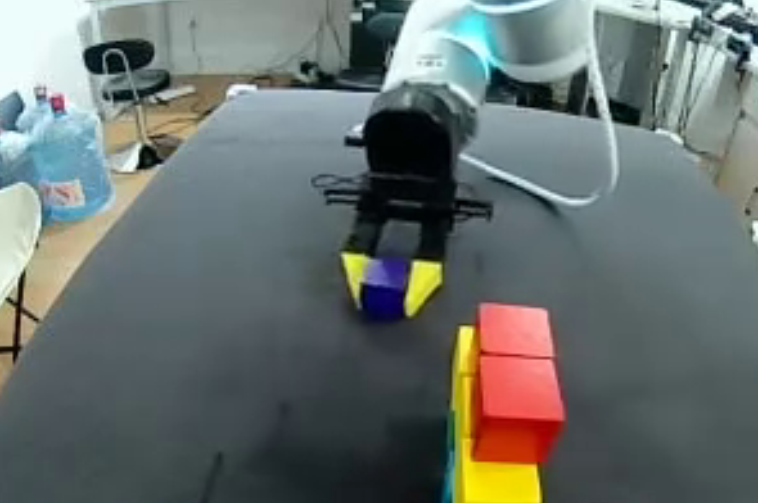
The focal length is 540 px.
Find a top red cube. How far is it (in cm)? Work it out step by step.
Position in the image: (507, 329)
Edges: (478, 329), (548, 332)
Span in pixels = sqrt((548 - 478)**2 + (332 - 329)**2) = 70 px
Actual span ~ 3.0 cm
Distance = focal length * actual span / span in pixels = 540 * 3.0 / 70 = 23.1 cm
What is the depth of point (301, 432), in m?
0.322
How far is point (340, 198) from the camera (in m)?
0.437
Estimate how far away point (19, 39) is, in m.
1.793
